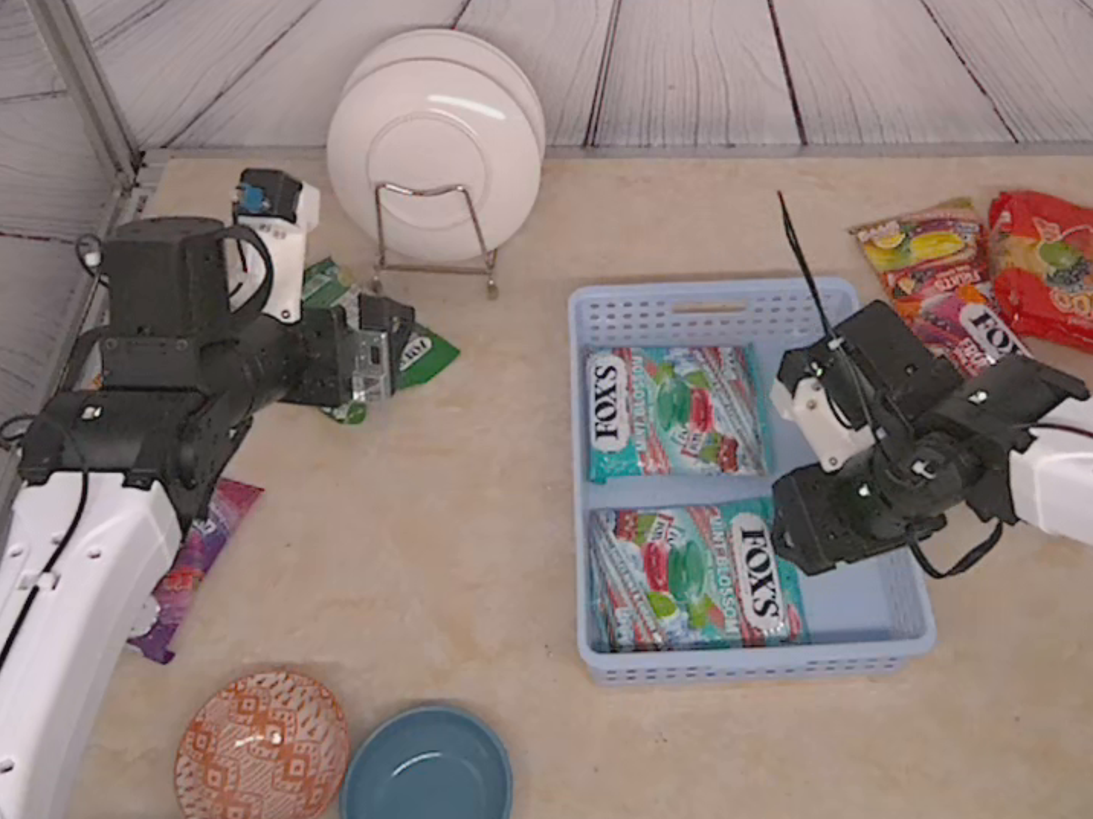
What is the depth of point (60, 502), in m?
0.518
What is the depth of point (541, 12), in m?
1.130
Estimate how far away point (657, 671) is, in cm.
84.7
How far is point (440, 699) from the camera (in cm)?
86.9
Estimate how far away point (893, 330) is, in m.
0.689
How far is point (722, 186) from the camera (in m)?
1.217
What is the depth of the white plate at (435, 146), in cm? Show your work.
Edges: (435, 29), (435, 264)
True size ~ 21.9 cm
Size in the image = 264 - 29 = 235 px
Focal length ~ 1150 px
Distance from the camera = focal length * true size / size in the image = 1150 * 21.9 / 235 = 107.2 cm
